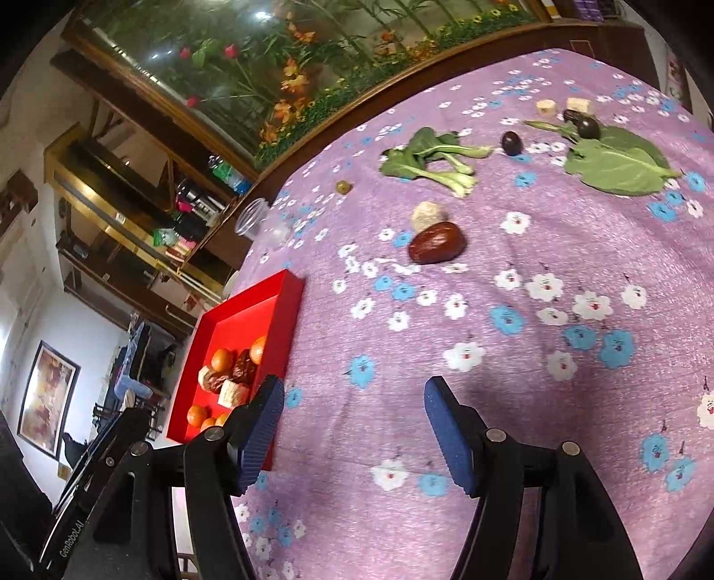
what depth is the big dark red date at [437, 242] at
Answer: 8.1 in.
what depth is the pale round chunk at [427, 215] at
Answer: 8.9 in.
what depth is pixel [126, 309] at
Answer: 134.6 in.
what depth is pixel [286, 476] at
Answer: 8.1 in.
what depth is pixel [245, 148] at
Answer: 51.1 in.
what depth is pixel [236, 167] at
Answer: 51.7 in.
